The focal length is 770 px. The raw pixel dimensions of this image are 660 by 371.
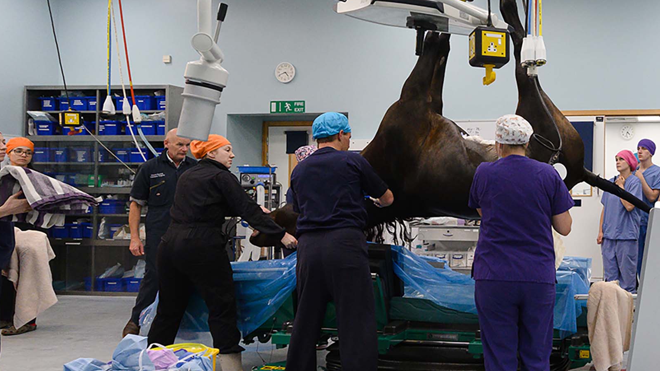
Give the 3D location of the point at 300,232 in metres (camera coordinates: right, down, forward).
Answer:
(-0.14, 0.23, 3.72)

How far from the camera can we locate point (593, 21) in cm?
845

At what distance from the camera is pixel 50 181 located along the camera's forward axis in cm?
350

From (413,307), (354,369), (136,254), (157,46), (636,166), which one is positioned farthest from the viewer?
(157,46)

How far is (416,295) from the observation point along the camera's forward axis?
4383 mm

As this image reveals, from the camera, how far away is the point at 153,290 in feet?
17.8

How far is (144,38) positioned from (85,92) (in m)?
1.05

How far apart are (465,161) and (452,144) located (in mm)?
116

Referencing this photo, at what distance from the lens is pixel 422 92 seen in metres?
4.09

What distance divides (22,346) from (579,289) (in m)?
3.92

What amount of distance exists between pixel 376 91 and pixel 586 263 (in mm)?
4312

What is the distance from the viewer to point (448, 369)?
4.27m

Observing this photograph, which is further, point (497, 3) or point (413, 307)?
point (497, 3)

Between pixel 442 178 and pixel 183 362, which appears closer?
pixel 183 362

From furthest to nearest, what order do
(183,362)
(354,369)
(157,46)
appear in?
(157,46), (354,369), (183,362)

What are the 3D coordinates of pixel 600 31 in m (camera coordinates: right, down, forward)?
(2.96, -1.69, 8.44)

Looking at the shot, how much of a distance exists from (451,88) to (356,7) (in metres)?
5.34

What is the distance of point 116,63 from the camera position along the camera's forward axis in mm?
9242

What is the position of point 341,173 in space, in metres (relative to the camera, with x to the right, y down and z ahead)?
(0.05, -0.06, 3.60)

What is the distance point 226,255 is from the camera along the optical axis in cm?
435

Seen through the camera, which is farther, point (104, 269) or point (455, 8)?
point (104, 269)

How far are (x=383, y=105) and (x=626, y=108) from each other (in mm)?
2635

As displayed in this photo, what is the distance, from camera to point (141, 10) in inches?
366
